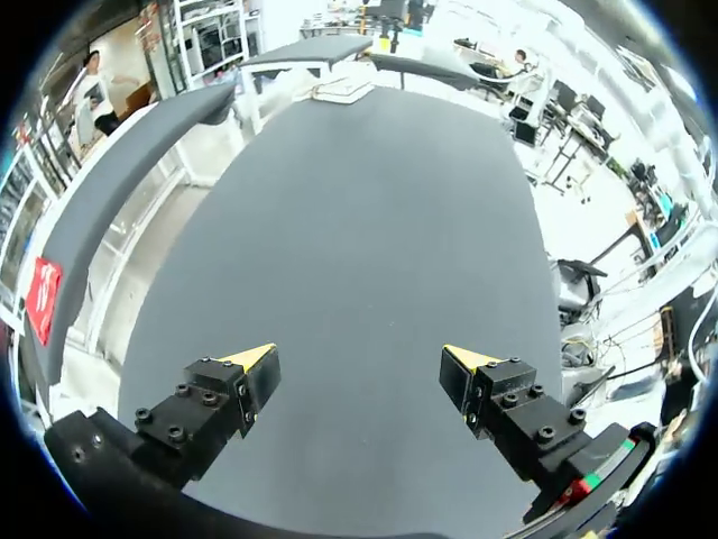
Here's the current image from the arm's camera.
Find which of the spot at (x=184, y=213) and the spot at (x=419, y=120) lies farther from the camera. Answer in a sentence.
Answer:
It's the spot at (x=184, y=213).
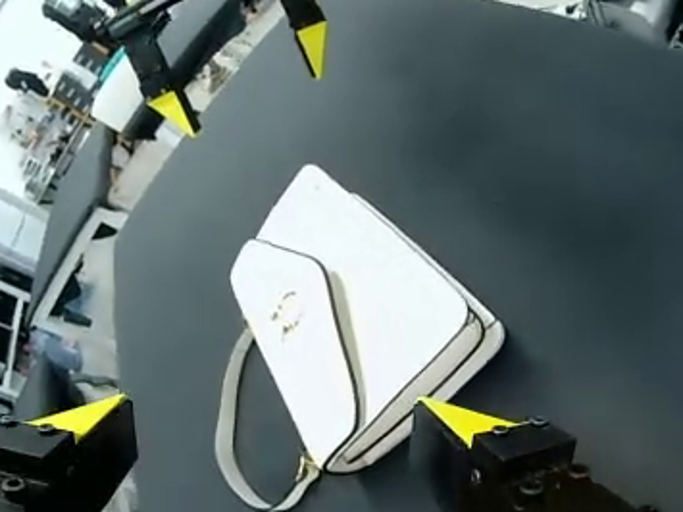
Find which of the spot at (x=572, y=493) and the spot at (x=160, y=393) lies farther from the camera. Answer in a sentence.
Answer:
It's the spot at (x=160, y=393).
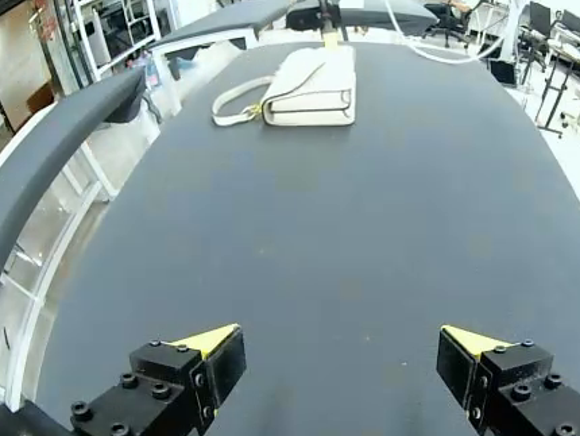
Find which of the spot at (x=390, y=273) and the spot at (x=575, y=174) lies farther from the camera. Answer in a sentence.
Answer:
It's the spot at (x=575, y=174).
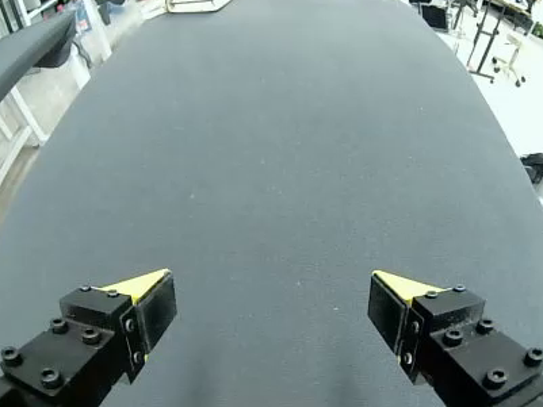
Find which of the spot at (x=374, y=291) and the spot at (x=224, y=394) lies farther from the camera. Answer in a sentence.
Answer:
It's the spot at (x=224, y=394).
